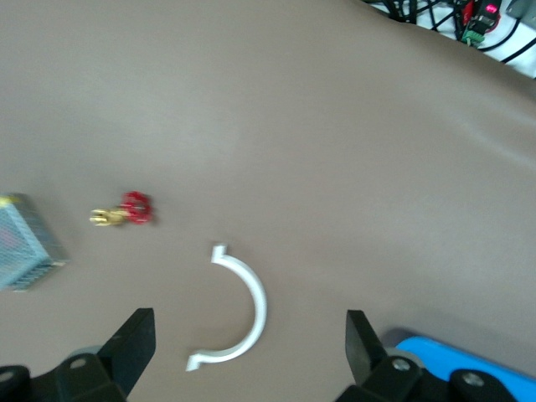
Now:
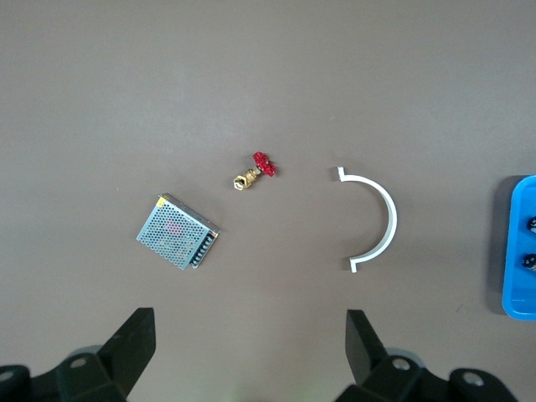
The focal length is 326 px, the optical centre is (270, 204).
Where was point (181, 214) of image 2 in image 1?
[16, 227]
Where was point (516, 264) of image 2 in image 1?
out of view
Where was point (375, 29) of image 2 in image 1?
[314, 114]
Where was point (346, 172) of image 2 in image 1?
[227, 252]
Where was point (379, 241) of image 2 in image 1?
[236, 344]
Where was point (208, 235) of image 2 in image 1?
[41, 262]
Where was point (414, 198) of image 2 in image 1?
[291, 311]
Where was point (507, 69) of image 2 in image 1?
[433, 213]
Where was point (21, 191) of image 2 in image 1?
out of view
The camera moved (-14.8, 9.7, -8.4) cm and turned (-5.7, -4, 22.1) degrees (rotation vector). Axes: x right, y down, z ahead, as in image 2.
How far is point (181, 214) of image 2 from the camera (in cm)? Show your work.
In image 1: (16, 227)
Lens distortion: small
With the camera's turn undone = (16, 227) rotated by (5.7, 4, -22.1) degrees = (73, 279)
Parallax in x = 73 - 181 = -108 px
Pixels from centre = 73 - 270 = -197 px
Depth = (focal length * move right - pixels from centre * move ahead) / parallax = (326 * (-14.8) - (-197) * (-8.4)) / (-108) = (-4824.8 - 1654.8) / (-108) = -6479.6 / (-108) = 60.0 cm
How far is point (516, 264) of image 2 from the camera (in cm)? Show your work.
In image 1: out of view, so can't triangulate
Estimated depth: about 59.9 cm
